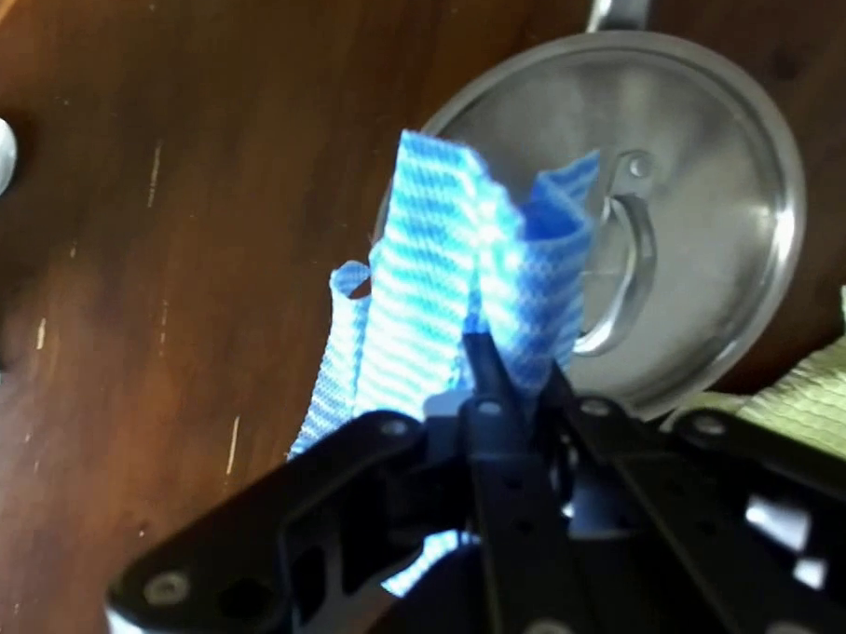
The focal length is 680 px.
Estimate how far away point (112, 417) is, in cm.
42.3
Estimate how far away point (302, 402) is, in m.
0.43
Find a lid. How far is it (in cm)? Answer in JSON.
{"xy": [720, 215], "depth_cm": 30.0}
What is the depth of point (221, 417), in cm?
42.8
